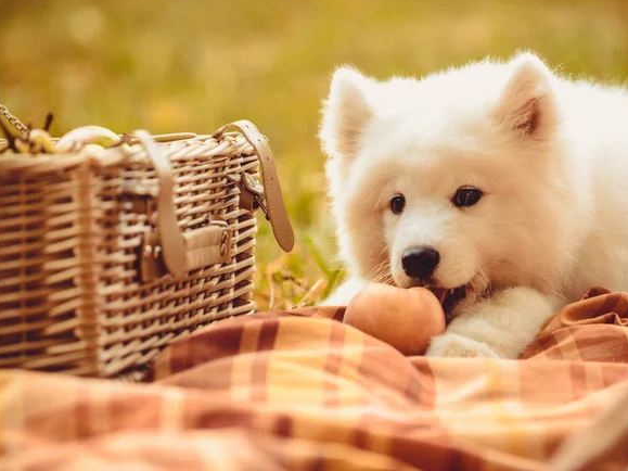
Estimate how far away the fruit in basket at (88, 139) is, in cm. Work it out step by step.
Endpoints: (55, 144), (121, 137)
Physical size ≈ 19.3 cm
Size in pixels = √((121 − 55)² + (144 − 137)²) = 66 px
Focal length ≈ 770 px
Depth = focal length × physical size / size in pixels = 770 × 19.3 / 66 = 225.2 cm
